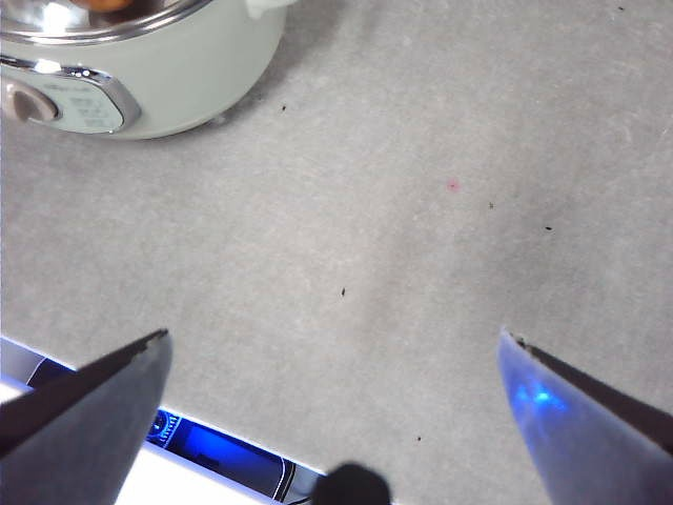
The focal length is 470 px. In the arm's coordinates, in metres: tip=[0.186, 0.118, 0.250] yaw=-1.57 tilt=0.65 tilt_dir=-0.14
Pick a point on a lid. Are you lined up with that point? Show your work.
Lid: pixel (45, 21)
Where the gripper would land if it went straight down: (306, 366)
Error right in the image ≈ -0.155 m
Error up in the image ≈ 0.176 m
Image right, in the arm's axes = (cos(yaw), sin(yaw)) = (cos(-1.57), sin(-1.57)) = (0.001, -1.000)
Image up, in the arm's axes = (-sin(yaw), cos(yaw)) = (1.000, 0.001)
Move = error right × image right + error up × image up = -0.155 × (0.001, -1.000) + 0.176 × (1.000, 0.001) = (0.176, 0.155) m
New position = tip + move = (0.186, 0.118) + (0.176, 0.155) = (0.362, 0.273) m
Distance to move = √(0.176² + 0.155²) = 0.235 m
Lined up (within 0.02 m)? 0.235 ≥ 0.02, so no
